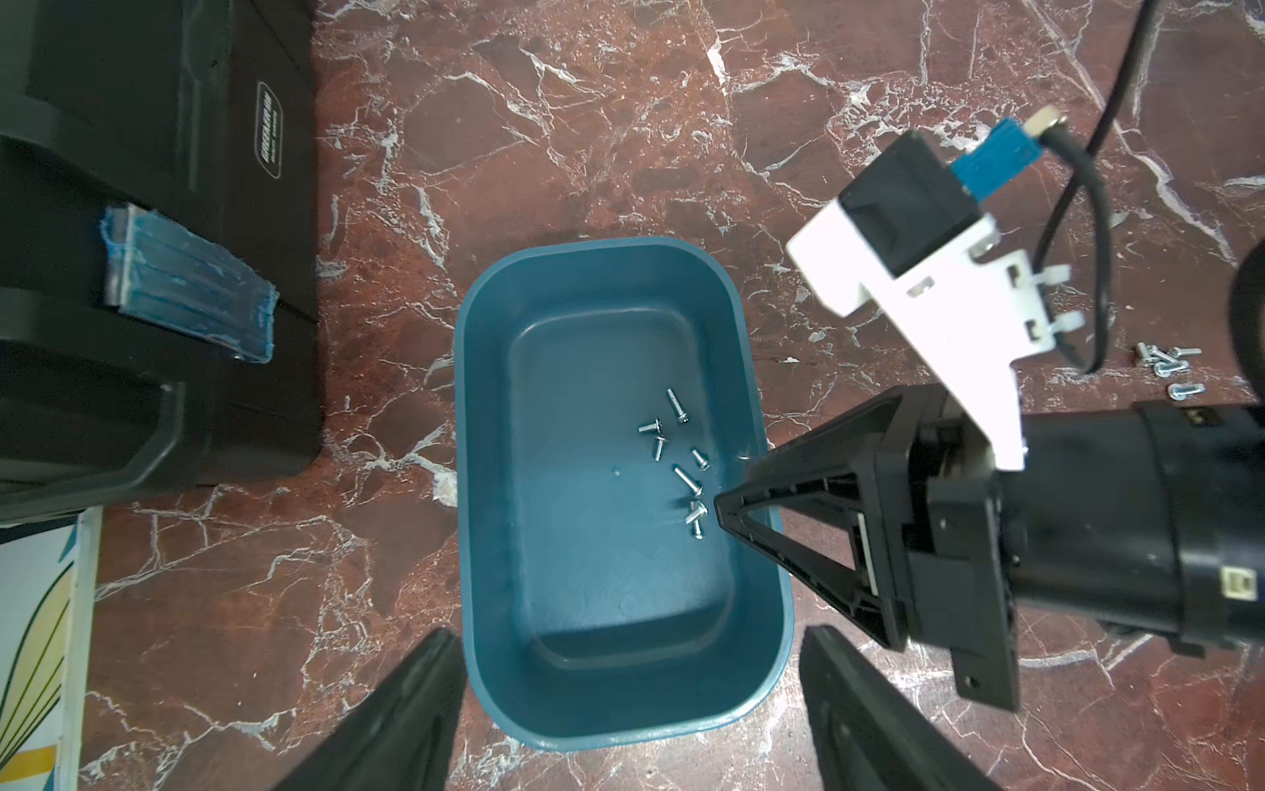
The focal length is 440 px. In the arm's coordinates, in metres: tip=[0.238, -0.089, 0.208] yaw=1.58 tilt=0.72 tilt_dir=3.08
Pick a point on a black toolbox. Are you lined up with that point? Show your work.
Black toolbox: pixel (155, 97)
Going straight down, the gripper lands at: (612, 558)
Offset right in the picture ~ -0.218 m
Offset up in the picture ~ 0.203 m
Picture right, in the arm's axes = (cos(yaw), sin(yaw)) = (cos(1.58), sin(1.58)) = (-0.009, 1.000)
Picture up, in the arm's axes = (-sin(yaw), cos(yaw)) = (-1.000, -0.009)
Move = offset right * picture right + offset up * picture up = -0.218 * (-0.009, 1.000) + 0.203 * (-1.000, -0.009) = (-0.201, -0.220) m
Target = tip + move = (0.238, -0.089) + (-0.201, -0.220) = (0.037, -0.309) m
Distance to move = sqrt((-0.201)**2 + (-0.220)**2) = 0.298 m
Lined up (within 0.02 m)? 0.298 >= 0.02, so no
